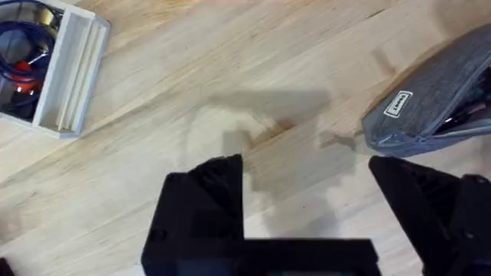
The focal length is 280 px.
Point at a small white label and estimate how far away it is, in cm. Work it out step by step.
Pixel: (394, 108)
Edge pixels: (390, 115), (405, 91)
Size in pixels = sqrt((405 - 390)^2 + (115 - 91)^2) = 28 px
Real size: about 3.6 cm
Distance = focal length * real size / size in pixels = 280 * 3.6 / 28 = 36.0 cm
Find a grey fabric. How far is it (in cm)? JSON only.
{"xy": [401, 136], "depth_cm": 32.8}
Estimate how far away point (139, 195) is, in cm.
43.2
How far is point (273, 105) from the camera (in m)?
0.413
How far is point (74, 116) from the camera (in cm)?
42.2
